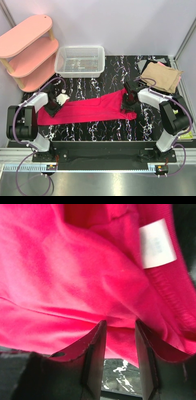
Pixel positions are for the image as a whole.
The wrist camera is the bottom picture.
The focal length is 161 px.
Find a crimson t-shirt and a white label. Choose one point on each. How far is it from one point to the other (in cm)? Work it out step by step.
Crimson t-shirt: pixel (71, 265), depth ~ 11.8 cm
White label: pixel (156, 244), depth ~ 10.2 cm
Gap across the image ~ 6.1 cm
Depth gap = 11.8 - 10.2 = 1.6 cm
Total distance = sqrt(gap across the image**2 + depth gap**2) = sqrt(6.1**2 + 1.6**2) = 6.3 cm
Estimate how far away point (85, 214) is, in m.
0.100
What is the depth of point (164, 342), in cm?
9.3
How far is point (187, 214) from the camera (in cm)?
9.1
